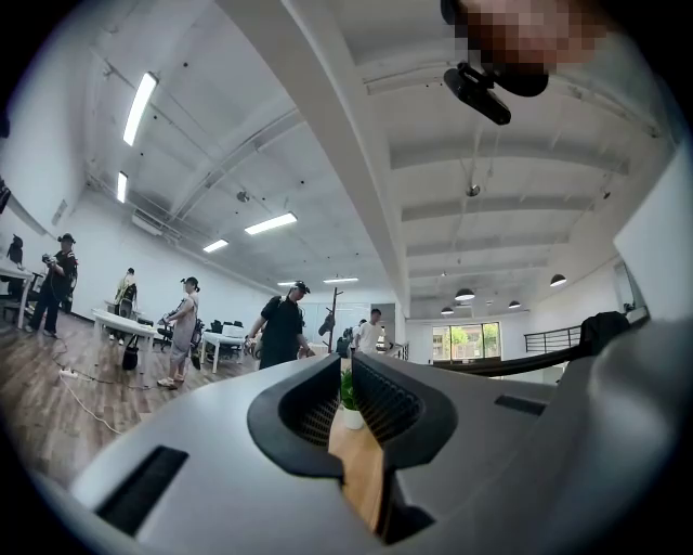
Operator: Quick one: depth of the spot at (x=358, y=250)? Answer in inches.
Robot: ~185.5 in.
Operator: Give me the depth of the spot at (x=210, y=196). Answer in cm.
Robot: ~261.2 cm.
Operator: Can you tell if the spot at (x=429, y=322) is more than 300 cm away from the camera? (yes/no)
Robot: Yes.
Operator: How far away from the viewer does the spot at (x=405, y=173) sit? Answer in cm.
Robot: ~237.2 cm.
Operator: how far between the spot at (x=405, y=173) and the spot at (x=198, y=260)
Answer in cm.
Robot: ~592.1 cm.
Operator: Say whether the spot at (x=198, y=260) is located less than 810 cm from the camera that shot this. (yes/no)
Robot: Yes.
